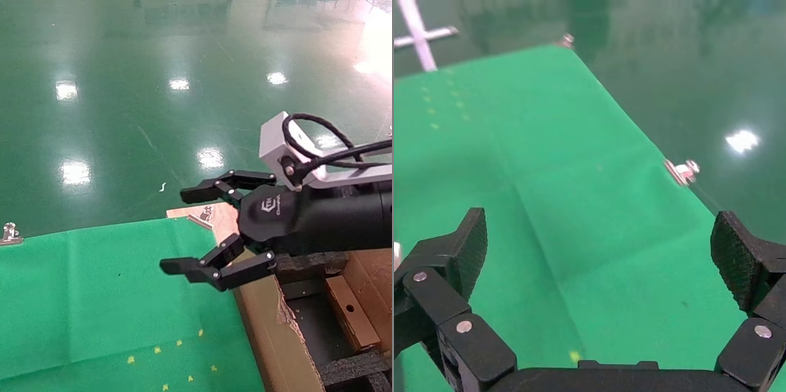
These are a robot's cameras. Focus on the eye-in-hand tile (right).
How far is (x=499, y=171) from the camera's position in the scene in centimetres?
80.0

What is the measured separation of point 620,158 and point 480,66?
0.572m

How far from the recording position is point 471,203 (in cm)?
74.4

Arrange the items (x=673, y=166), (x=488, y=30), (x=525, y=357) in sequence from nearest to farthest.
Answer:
(x=525, y=357), (x=673, y=166), (x=488, y=30)

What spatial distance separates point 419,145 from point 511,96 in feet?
0.907

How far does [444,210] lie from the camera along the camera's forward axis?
0.739 metres

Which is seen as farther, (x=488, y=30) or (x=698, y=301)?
(x=488, y=30)

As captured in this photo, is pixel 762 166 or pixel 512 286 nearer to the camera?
pixel 512 286

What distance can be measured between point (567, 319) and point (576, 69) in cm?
73.4

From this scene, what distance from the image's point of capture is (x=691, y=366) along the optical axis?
1.752 feet

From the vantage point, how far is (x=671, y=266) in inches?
25.13

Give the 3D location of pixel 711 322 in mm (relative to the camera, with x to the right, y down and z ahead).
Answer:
(196, 203, 575)

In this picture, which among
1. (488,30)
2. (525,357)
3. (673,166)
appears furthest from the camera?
(488,30)

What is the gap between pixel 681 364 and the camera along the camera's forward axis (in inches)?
21.09

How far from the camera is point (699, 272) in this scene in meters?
0.631

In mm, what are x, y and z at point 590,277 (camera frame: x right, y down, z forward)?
(0, 144, 631)

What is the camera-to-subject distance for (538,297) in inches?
24.06

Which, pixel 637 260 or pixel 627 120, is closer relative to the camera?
pixel 637 260

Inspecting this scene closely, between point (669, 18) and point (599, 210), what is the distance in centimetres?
201.4

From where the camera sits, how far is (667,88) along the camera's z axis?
126.3 centimetres

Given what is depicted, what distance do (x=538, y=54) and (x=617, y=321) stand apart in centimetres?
85.6

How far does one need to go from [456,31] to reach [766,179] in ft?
7.384

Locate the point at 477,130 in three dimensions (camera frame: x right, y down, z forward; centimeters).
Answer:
(-28.4, -16.6, 89.2)
